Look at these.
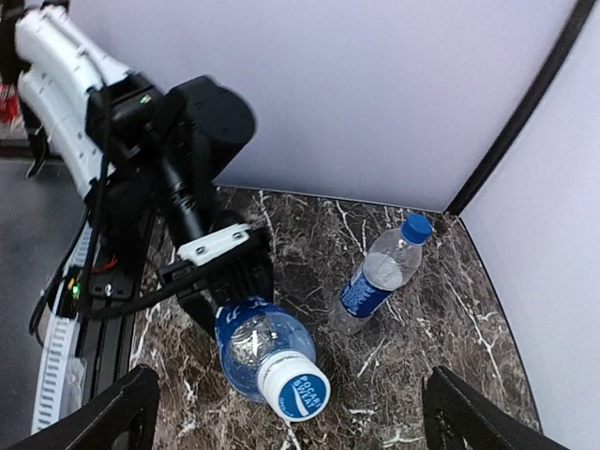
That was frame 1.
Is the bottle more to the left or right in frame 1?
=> Right
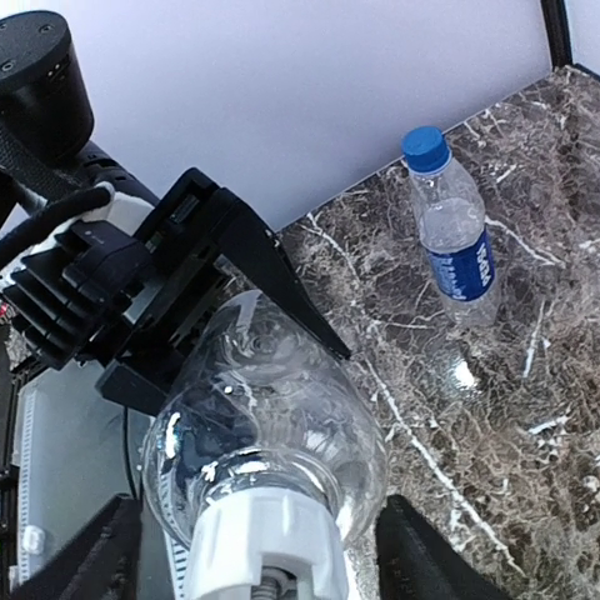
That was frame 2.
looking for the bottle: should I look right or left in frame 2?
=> Right
